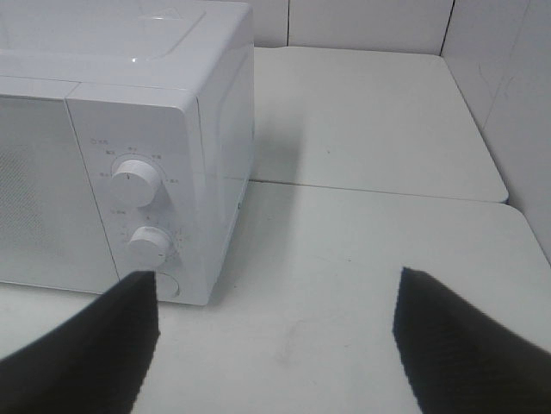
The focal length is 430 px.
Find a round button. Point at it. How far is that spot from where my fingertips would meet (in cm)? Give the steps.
Where the fingertips would meet: pixel (276, 302), depth ≈ 12.0 cm
Round button: pixel (136, 181), depth ≈ 34.2 cm
Forward = object depth − fingertip depth = 34.2 − 12.0 = 22.2 cm
Right of the fingertips ≈ -11.1 cm
Down from the fingertips ≈ -3.8 cm
Straight-line distance = √(forward² + right² + down²) = √(22.2² + (-11.1)² + (-3.8)²) = 25.1 cm
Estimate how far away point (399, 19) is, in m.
1.066
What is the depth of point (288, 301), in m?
0.487
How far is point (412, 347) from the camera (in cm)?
10.8
